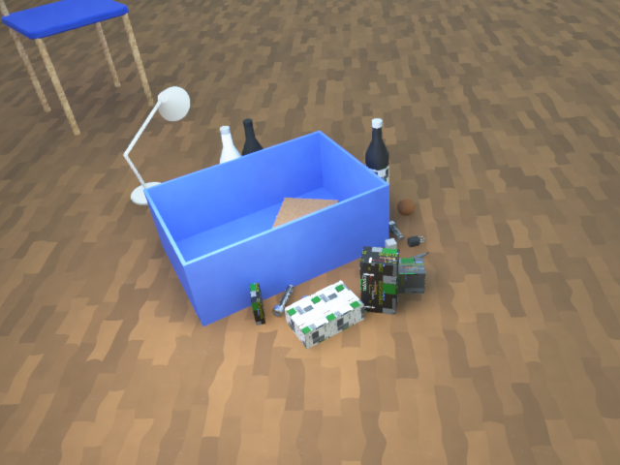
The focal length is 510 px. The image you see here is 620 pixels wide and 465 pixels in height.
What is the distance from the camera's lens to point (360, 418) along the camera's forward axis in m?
1.120

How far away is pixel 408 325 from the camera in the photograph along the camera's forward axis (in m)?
1.308

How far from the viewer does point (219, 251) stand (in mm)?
1262

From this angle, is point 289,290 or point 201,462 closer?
point 201,462

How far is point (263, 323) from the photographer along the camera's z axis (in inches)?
53.24

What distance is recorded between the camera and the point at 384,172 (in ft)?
5.353

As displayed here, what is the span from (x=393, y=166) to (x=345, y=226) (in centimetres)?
57.5

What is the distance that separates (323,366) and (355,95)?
1546mm

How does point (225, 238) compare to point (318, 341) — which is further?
point (225, 238)

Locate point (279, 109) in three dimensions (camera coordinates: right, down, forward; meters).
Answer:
(-0.141, -0.567, 2.368)

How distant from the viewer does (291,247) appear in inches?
53.90

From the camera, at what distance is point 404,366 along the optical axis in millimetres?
1213

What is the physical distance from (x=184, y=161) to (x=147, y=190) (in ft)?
1.903

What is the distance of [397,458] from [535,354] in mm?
429

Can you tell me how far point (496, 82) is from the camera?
2398mm

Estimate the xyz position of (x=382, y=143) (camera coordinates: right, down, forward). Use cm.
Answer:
(22.4, -27.6, 158.8)

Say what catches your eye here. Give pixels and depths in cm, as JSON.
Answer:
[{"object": "box", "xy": [324, 314], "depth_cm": 128.5}, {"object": "bolt", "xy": [283, 302], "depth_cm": 137.8}]

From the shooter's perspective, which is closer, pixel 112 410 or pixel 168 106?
pixel 112 410
